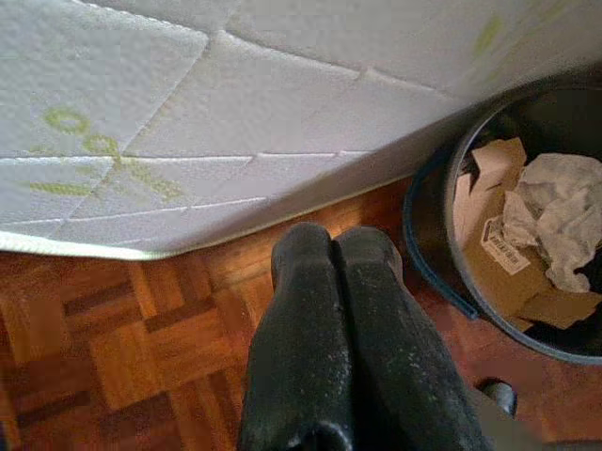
* **3D dist the parquet floor at <112, 357> to point <379, 192>:** 52.0 centimetres
* **3D dist point <61, 350> to point <158, 136>:** 59.8 centimetres
* **3D dist point <105, 382> to point <146, 438>:** 11.1 centimetres
* **3D dist point <419, 122> to point <249, 306>:** 41.5 centimetres
